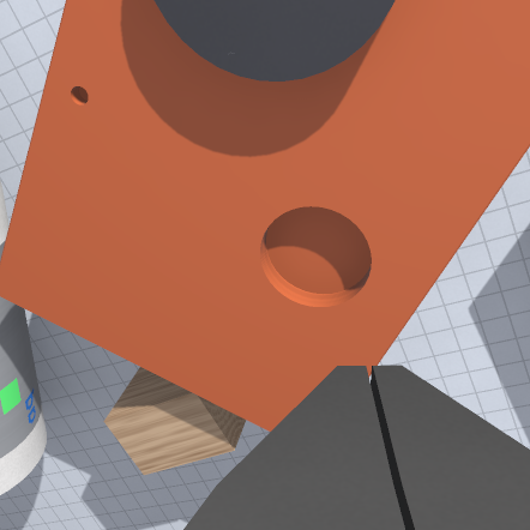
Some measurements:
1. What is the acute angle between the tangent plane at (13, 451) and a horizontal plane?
73°
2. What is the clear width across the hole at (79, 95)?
4 millimetres
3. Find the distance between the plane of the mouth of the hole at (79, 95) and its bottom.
4 millimetres
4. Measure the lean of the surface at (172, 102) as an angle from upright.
90°
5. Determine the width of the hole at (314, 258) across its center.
26 millimetres
